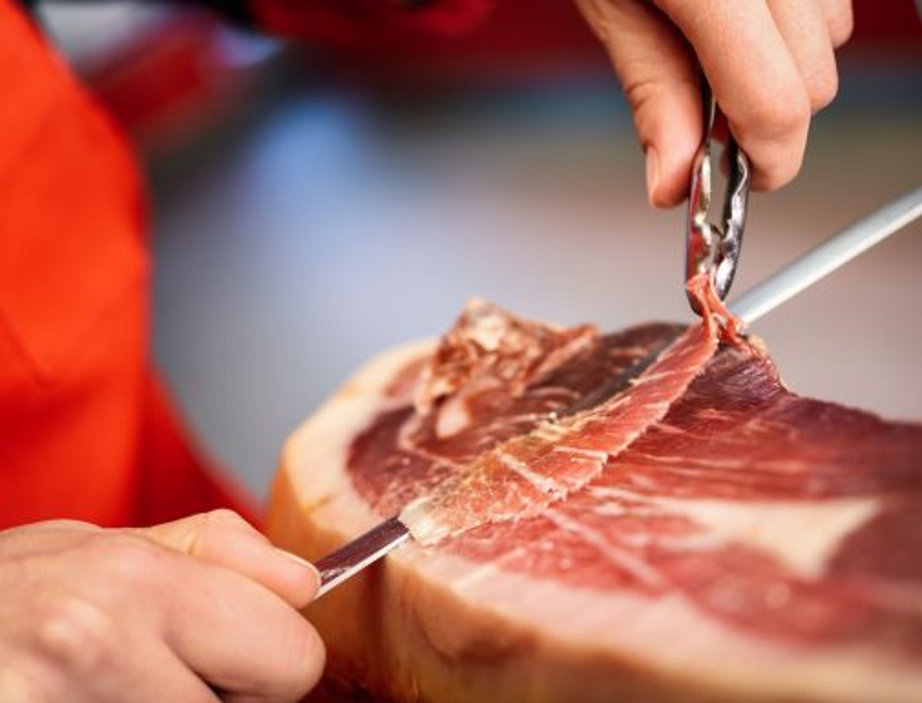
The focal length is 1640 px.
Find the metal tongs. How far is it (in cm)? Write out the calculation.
Pixel: (725, 232)
Edges: (700, 313), (705, 79)
Apparent size = sqrt((705 - 700)^2 + (313 - 79)^2) = 234 px
Real size ≈ 8.5 cm
Depth = focal length * real size / apparent size = 1640 * 8.5 / 234 = 59.6 cm
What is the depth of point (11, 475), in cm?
74.2
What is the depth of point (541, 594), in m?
0.492
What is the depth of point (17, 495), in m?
0.744
